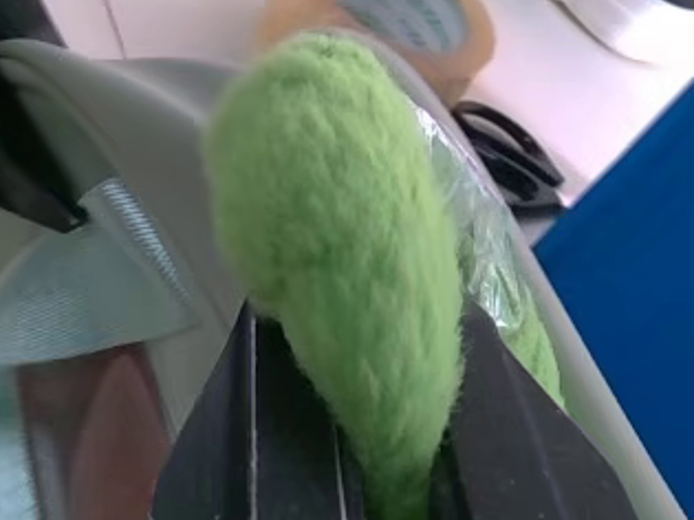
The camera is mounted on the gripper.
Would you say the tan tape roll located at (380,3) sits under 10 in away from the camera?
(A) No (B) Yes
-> A
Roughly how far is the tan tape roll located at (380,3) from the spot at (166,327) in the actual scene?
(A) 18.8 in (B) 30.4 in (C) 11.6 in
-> C
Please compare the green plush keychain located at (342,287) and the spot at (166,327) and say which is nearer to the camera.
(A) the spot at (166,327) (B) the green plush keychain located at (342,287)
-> B
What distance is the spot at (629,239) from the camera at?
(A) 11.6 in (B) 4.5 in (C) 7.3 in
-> A
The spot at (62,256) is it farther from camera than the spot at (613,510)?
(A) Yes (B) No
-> A
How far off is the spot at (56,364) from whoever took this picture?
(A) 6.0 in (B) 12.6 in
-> A
